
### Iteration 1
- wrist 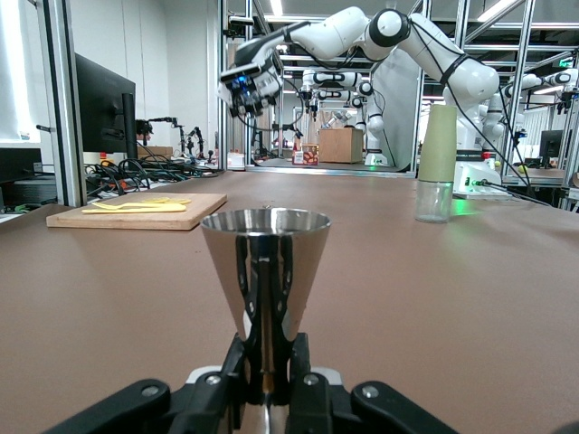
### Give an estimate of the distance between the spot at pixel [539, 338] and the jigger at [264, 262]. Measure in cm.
That's roughly 27.0 centimeters.

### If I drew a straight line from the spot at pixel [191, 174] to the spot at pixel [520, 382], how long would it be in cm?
It comes to 161.8 centimeters.

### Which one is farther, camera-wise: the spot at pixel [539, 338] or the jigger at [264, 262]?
The spot at pixel [539, 338] is the more distant one.


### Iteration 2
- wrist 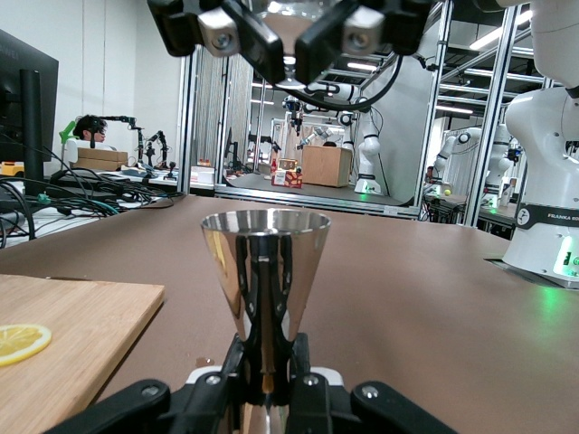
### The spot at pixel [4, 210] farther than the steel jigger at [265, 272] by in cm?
I'd say 55.0 centimeters.

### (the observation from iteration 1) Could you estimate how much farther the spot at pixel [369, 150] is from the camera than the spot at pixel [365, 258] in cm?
Roughly 257.2 centimeters farther from the camera.

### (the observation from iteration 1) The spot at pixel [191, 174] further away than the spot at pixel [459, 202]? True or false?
True.


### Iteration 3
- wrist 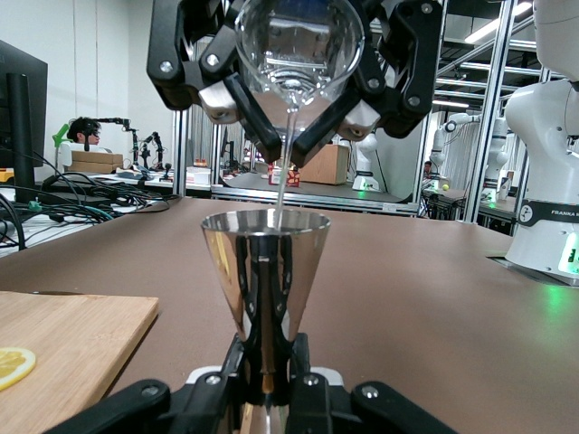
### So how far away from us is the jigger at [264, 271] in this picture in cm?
Maybe 11.0 centimeters.

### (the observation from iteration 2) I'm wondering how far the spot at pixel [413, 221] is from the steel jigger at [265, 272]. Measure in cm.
I get 141.5 centimeters.

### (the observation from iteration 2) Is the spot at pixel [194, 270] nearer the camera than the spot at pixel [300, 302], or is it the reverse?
The spot at pixel [300, 302], I think.

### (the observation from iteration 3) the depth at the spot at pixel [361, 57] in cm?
It's 18.6 centimeters away.

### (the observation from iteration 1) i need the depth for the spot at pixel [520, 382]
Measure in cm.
Close to 21.9 centimeters.

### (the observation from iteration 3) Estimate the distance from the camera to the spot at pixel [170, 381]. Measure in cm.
28.6 centimeters from the camera.

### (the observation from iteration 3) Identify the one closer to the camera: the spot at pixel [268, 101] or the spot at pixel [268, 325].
The spot at pixel [268, 325] is the nearer one.

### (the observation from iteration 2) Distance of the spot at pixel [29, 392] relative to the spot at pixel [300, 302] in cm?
roughly 21.3 centimeters

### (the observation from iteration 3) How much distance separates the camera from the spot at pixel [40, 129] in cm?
About 102.6 centimeters.

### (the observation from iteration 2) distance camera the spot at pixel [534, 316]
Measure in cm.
Approximately 50.9 centimeters.

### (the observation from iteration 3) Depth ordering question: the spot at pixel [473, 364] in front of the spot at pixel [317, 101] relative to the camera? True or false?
False.

